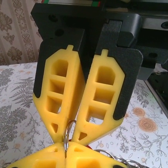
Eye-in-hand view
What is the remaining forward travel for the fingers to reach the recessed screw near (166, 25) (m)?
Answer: The recessed screw near (166, 25): 0.034 metres.
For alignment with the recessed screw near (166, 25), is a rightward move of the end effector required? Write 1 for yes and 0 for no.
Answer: 1
